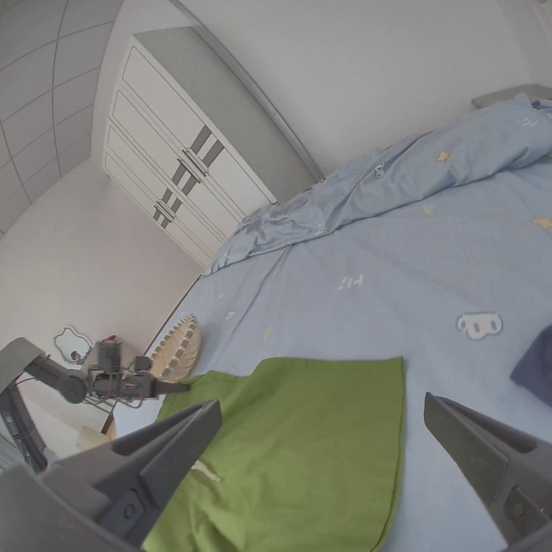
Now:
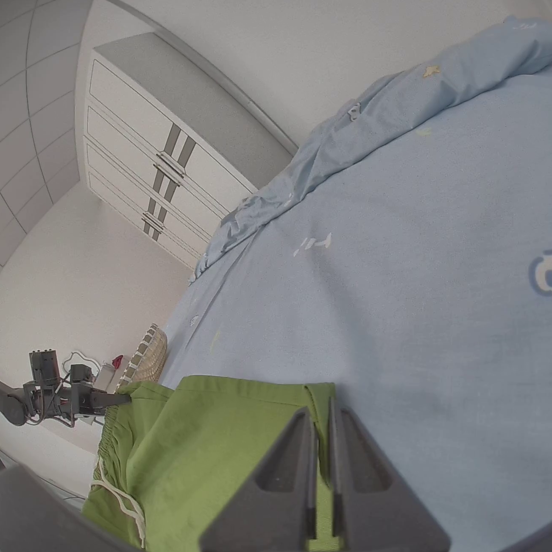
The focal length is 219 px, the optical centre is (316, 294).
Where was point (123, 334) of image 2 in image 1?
[115, 314]
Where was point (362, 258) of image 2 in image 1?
[383, 299]
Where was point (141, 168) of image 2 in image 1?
[163, 160]
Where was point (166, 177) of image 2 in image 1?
[188, 173]
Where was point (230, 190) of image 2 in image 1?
[249, 195]
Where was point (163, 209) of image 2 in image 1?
[177, 201]
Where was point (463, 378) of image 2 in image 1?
[423, 357]
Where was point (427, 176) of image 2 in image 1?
[423, 254]
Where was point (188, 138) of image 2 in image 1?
[217, 141]
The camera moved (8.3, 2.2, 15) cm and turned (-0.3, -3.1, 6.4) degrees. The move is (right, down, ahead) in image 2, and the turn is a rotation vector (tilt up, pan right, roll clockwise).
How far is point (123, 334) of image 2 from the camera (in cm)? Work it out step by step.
Same point in image 1: (115, 314)
Lens distortion: too large to triangulate
Depth ≈ 229.7 cm
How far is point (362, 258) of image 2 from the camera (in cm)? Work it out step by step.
Same point in image 1: (383, 299)
Lens distortion: small
Without the rotation = (383, 299) rotated by (0.3, 3.1, -6.4) degrees = (396, 290)
Parallax in x = 396 - 362 = 34 px
Pixels from centre = 396 - 316 = 80 px
Depth = (focal length · move right - pixels from centre · move ahead) / parallax = (219 · 8.3 - 80 · 15) / 34 = (1817.7 - 1200) / 34 = 617.7 / 34 = 18.2 cm
